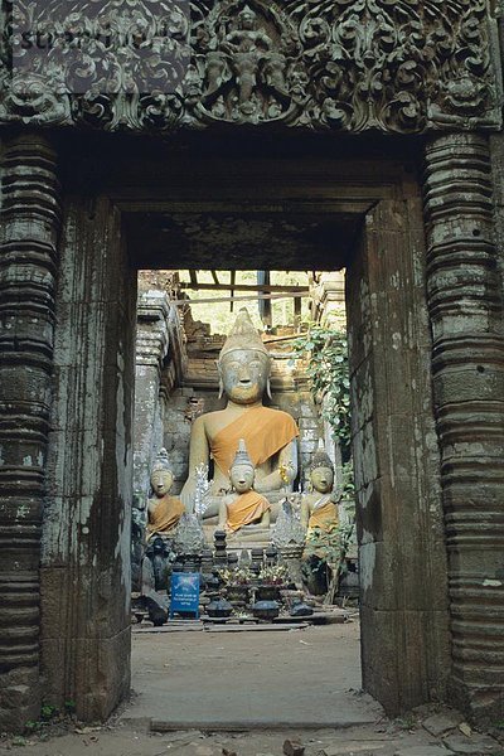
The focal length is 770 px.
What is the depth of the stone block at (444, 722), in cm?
415.6
